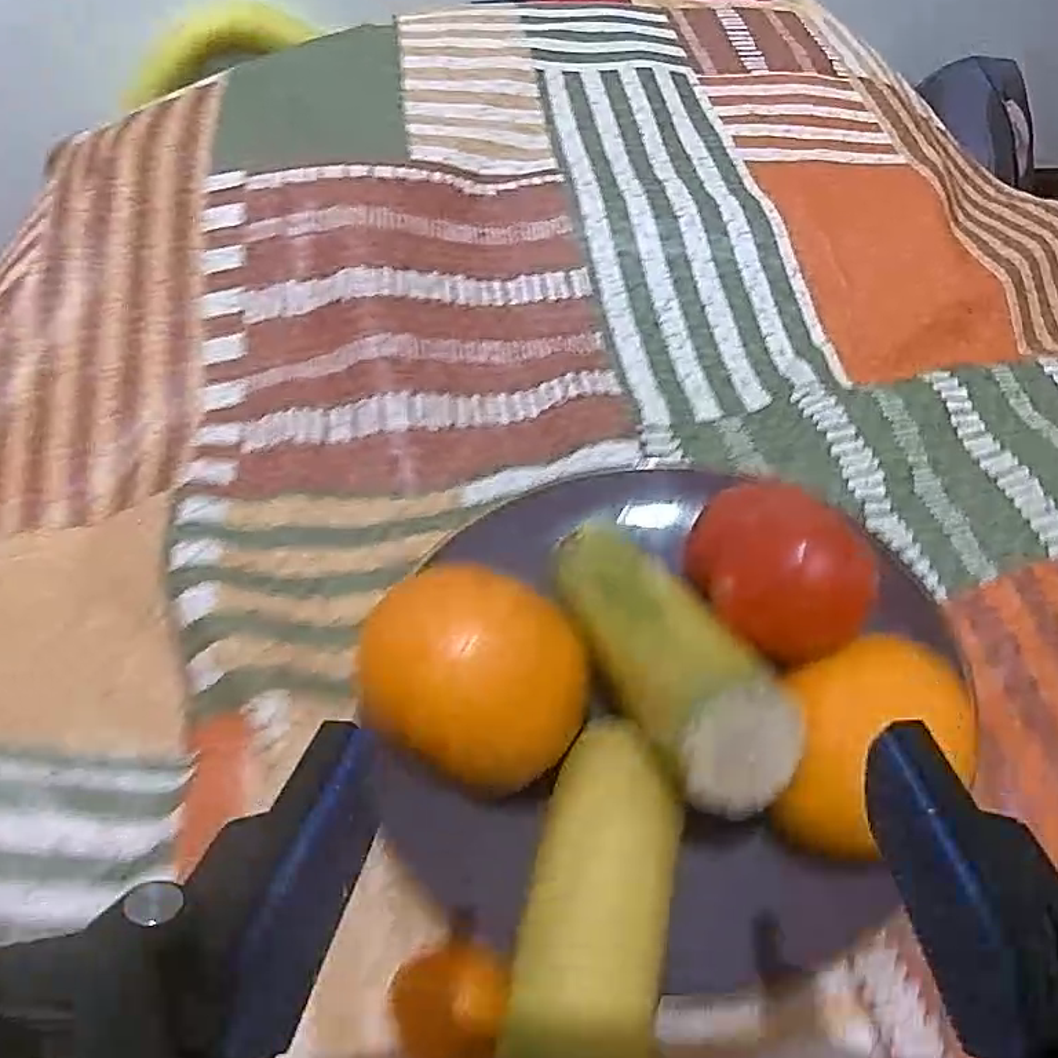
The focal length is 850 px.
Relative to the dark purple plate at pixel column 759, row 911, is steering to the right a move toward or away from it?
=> toward
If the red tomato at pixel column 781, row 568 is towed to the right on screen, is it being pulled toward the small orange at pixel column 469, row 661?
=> no
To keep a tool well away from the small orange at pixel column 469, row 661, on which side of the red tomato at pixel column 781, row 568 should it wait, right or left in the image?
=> right
